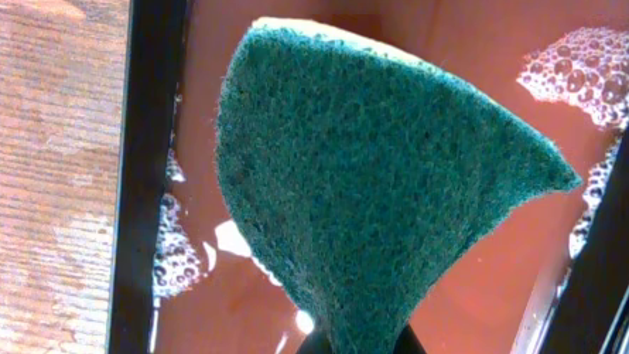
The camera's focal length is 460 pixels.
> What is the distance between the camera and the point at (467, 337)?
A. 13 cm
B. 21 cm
B
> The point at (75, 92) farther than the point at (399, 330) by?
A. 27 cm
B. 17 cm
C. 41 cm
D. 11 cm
D
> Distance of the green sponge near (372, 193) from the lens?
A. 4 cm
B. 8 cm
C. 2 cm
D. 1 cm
B
